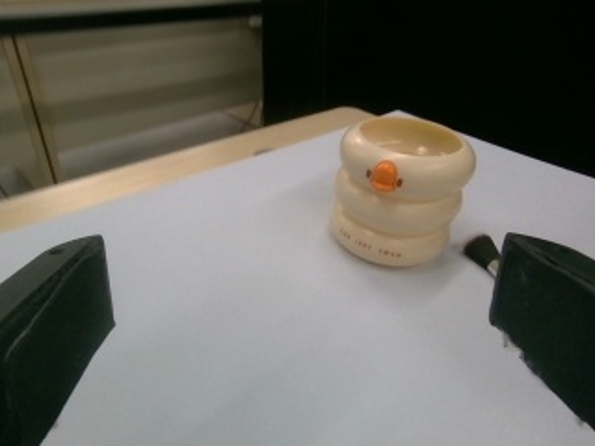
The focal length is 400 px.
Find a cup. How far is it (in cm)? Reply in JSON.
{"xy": [406, 190], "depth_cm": 28.3}
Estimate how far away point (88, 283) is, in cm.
8.0
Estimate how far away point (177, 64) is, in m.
1.594
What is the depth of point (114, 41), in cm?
140.2
